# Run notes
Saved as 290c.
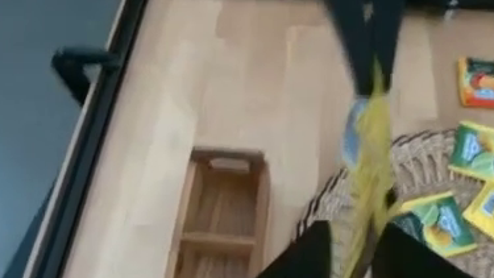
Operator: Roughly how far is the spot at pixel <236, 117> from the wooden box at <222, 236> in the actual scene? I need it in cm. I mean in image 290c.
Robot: 14.8
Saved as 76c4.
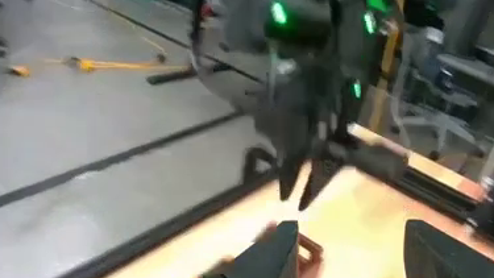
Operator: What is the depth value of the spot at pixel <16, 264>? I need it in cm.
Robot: 149.3
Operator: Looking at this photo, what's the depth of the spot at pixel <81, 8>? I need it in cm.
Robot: 400.8
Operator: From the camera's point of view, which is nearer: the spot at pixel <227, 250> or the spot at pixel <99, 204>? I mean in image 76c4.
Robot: spot at pixel <227, 250>
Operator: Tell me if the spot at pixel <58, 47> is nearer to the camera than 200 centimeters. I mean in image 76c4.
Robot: no
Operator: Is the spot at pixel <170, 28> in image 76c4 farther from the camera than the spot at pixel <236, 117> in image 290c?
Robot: yes
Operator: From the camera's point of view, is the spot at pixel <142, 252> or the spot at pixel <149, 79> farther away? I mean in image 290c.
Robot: spot at pixel <149, 79>
